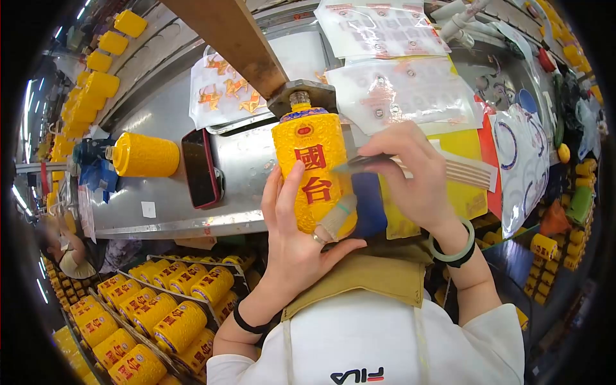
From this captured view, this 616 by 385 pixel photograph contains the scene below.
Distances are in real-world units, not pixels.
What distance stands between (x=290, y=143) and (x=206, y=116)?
266mm

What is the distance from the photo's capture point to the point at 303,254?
20.6 centimetres

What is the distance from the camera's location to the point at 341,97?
1.044ft

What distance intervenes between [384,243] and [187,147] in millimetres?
686

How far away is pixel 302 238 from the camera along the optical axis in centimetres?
20.6

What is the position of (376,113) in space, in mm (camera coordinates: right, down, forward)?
(108, -128, 318)

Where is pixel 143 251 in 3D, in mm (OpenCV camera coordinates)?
(-1564, 595, 1215)

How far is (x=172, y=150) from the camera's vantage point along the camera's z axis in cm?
35.9

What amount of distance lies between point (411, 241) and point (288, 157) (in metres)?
0.401

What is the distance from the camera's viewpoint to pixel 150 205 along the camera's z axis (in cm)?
41.1

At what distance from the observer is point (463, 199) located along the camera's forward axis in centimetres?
30.2

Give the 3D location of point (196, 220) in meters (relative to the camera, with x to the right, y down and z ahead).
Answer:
(-0.271, 0.080, 0.392)

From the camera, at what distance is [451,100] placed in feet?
0.981

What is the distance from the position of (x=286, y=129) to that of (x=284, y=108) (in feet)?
0.249

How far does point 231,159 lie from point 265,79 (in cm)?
21.6

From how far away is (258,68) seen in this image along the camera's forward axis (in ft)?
0.561

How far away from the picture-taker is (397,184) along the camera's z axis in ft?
0.644

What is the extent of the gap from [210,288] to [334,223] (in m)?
0.493
